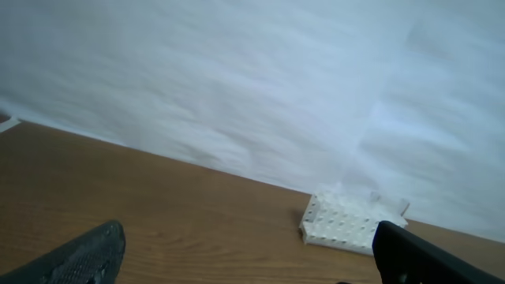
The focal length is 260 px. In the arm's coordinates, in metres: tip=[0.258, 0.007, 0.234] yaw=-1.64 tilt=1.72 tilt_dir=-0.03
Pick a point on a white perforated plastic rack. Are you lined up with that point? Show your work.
White perforated plastic rack: pixel (344, 215)
Going straight down, the gripper lands: below the image
Error right in the image: about 0.211 m
Error up in the image: about 0.341 m
Image right, in the arm's axes = (cos(yaw), sin(yaw)) = (cos(-1.64), sin(-1.64)) = (-0.069, -0.998)
Image up, in the arm's axes = (-sin(yaw), cos(yaw)) = (0.998, -0.069)
Move = error right * image right + error up * image up = 0.211 * (-0.069, -0.998) + 0.341 * (0.998, -0.069) = (0.326, -0.234) m
Goal = tip + move = (0.258, 0.007) + (0.326, -0.234) = (0.584, -0.227) m
Length of the move = sqrt(0.326^2 + (-0.234)^2) = 0.401 m
Lined up (within 0.02 m)? 0.401 >= 0.02, so no
